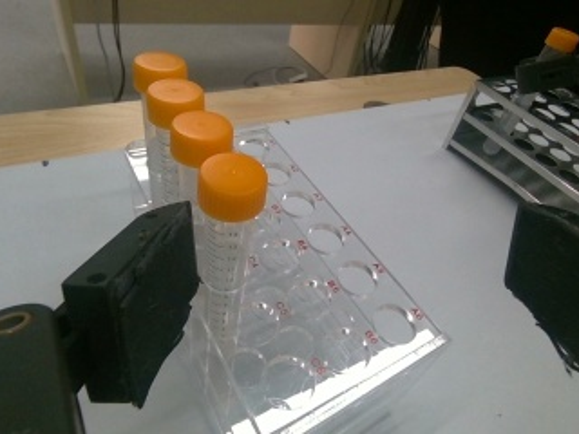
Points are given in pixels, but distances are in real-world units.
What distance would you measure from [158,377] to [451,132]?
32.9 cm

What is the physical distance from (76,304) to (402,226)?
0.259m

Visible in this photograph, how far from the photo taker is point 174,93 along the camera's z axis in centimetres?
14.4

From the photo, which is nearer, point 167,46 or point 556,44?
point 556,44

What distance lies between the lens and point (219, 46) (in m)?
2.127

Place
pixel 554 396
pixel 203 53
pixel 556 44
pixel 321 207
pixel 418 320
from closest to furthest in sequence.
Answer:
pixel 418 320
pixel 321 207
pixel 554 396
pixel 556 44
pixel 203 53

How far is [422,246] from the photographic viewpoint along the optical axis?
282 millimetres

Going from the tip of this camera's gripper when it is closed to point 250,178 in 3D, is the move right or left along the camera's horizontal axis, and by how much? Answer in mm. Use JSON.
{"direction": "left", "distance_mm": 28}

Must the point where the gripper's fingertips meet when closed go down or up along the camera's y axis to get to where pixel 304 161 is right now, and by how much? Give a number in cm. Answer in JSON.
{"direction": "up", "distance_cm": 5.3}

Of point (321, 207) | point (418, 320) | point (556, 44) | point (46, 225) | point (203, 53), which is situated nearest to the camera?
point (418, 320)

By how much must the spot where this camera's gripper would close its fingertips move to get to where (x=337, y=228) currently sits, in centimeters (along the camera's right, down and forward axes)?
(0.6, -0.1, 7.0)

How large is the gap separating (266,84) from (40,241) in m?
1.776

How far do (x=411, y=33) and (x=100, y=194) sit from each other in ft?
4.664

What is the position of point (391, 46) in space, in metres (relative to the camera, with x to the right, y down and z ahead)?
(0.387, -0.645, 1.453)

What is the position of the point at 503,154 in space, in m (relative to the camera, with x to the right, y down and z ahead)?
(0.198, -0.058, 0.351)

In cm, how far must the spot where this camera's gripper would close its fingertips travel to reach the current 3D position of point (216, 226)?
4.0

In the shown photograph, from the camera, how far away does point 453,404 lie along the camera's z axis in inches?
7.93

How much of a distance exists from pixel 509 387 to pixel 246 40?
2.339 m

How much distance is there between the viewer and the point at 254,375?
0.128 meters

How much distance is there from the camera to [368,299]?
157mm

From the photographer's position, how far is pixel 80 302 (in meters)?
0.064

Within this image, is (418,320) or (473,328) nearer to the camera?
(418,320)

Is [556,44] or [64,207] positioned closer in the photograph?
[64,207]

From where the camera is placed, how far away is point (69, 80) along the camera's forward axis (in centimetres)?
165.8

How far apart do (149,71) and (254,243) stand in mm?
80

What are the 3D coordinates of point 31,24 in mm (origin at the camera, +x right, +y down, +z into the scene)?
(-1265, -949, 1976)

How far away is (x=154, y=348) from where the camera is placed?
0.077 meters
